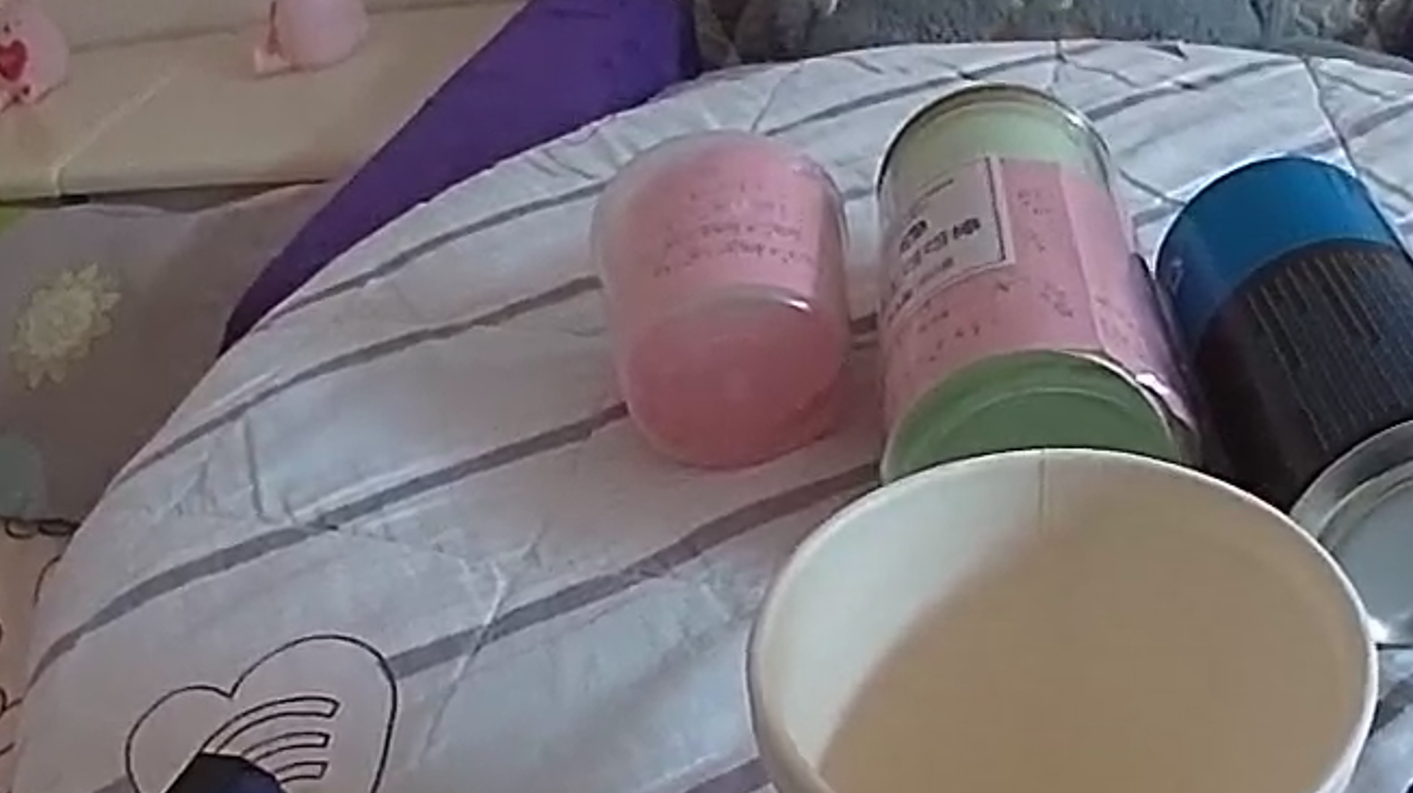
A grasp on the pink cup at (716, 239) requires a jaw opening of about 58 mm.
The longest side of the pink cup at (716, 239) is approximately 88 mm.
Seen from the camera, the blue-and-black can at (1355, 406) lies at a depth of 246 mm.
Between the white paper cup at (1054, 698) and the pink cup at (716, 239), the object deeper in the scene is the pink cup.
